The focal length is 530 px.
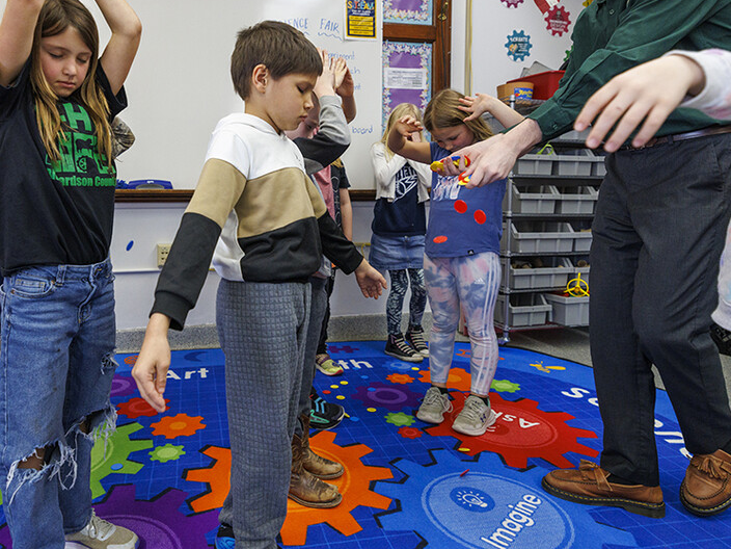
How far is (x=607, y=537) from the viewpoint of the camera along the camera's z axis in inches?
55.8

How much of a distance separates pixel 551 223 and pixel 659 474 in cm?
178

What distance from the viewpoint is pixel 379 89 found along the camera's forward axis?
306cm

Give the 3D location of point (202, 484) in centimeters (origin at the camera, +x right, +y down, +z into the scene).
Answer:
(-47, 60, 153)

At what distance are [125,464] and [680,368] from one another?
1.58 m

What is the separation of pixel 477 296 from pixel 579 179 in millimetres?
1624

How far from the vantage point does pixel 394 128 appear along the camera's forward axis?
2069mm

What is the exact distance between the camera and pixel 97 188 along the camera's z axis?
1.05 metres

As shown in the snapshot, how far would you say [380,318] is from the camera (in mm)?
3244

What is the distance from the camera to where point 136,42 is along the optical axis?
111 cm

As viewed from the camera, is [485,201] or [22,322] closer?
[22,322]

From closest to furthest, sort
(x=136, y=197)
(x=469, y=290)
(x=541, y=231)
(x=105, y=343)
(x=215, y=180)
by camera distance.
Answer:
(x=215, y=180) → (x=105, y=343) → (x=469, y=290) → (x=136, y=197) → (x=541, y=231)

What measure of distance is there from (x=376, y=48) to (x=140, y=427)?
2353 mm

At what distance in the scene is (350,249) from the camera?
4.38ft

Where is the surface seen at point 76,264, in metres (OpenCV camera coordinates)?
(-0.58, -0.02, 1.01)

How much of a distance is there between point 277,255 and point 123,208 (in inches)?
80.2

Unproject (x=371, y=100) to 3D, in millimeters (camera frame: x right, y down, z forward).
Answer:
(26, -1030, 3044)

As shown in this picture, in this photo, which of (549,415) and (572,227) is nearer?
(549,415)

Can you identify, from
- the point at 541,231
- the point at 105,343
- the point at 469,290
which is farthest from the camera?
the point at 541,231

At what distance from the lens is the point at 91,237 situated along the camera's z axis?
1026 millimetres

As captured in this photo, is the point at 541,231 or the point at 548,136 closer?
the point at 548,136

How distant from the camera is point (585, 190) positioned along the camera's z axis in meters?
3.22

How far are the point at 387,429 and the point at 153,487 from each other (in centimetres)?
81
